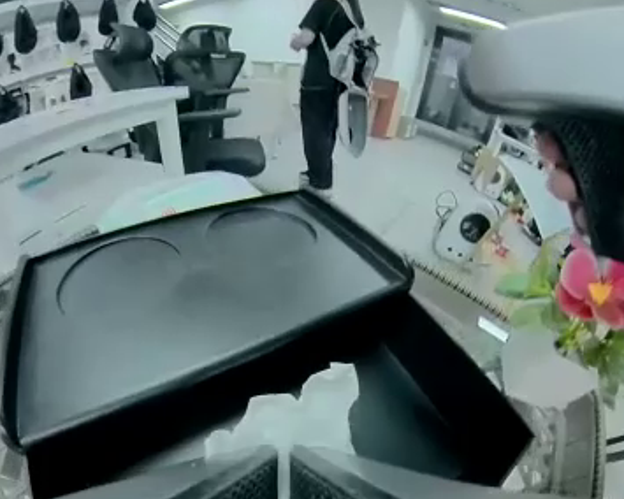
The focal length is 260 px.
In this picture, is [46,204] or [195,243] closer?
[195,243]

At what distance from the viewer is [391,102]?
4187mm

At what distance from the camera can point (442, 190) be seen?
2.86 m

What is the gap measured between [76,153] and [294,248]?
1.20 meters

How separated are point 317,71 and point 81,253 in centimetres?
188.4

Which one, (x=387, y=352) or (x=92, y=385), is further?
(x=387, y=352)

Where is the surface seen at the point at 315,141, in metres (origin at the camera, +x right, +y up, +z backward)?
(0.033, 0.761, -1.886)

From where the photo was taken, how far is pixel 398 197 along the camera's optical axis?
243.3 centimetres

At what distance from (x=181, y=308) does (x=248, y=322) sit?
0.04 meters

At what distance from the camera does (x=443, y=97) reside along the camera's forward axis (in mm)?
5639

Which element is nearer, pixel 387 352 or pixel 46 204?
pixel 387 352

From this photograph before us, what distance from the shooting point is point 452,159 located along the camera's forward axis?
173.22 inches

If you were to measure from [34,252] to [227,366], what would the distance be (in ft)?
2.04

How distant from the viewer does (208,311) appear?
0.431 ft

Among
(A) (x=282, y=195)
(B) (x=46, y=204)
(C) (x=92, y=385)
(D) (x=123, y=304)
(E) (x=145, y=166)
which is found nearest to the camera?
(C) (x=92, y=385)

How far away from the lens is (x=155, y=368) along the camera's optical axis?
3.92 inches

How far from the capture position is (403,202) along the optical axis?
92.82 inches

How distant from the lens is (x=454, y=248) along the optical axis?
1584 mm

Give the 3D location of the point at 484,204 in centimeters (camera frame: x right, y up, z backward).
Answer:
(99.3, 29.4, -146.9)

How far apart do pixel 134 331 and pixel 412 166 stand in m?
3.78

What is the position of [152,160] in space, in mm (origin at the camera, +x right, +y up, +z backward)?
(-697, 431, -1085)

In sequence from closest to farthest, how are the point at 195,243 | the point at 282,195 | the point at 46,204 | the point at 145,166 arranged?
the point at 195,243 → the point at 282,195 → the point at 46,204 → the point at 145,166

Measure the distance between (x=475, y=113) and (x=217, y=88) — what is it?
616.1 centimetres
